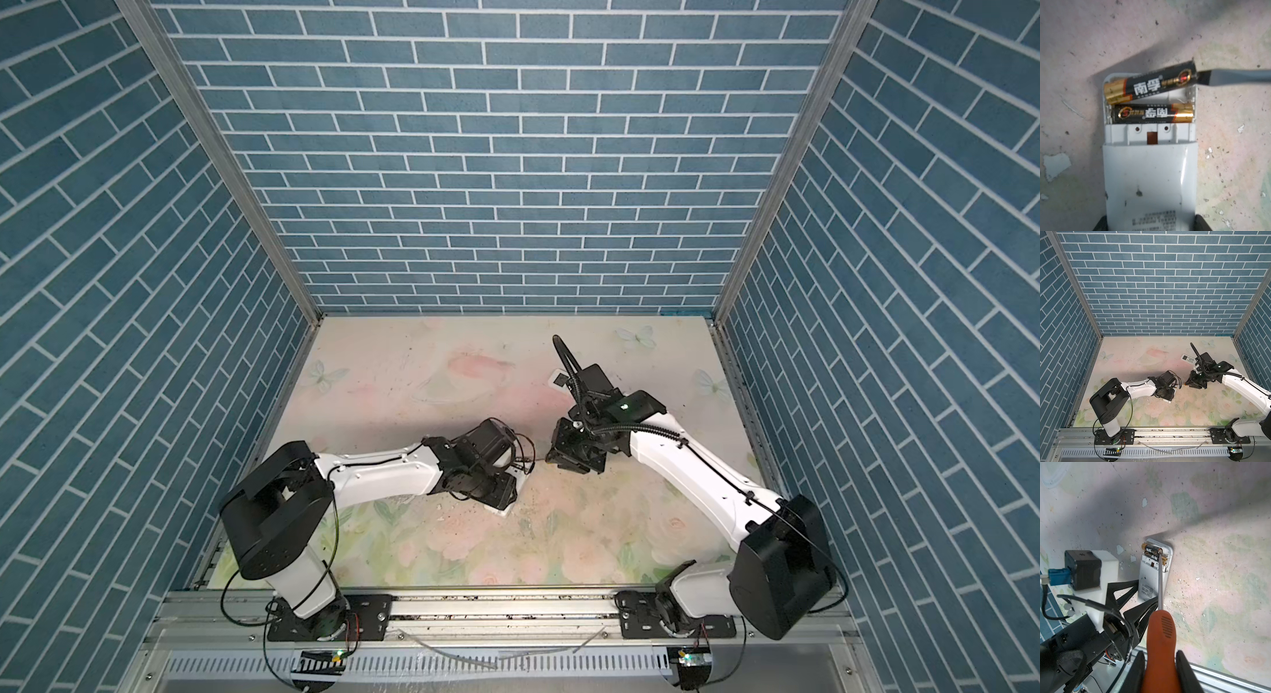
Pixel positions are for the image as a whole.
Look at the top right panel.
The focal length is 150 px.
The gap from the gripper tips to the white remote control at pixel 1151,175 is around 3.5 cm.
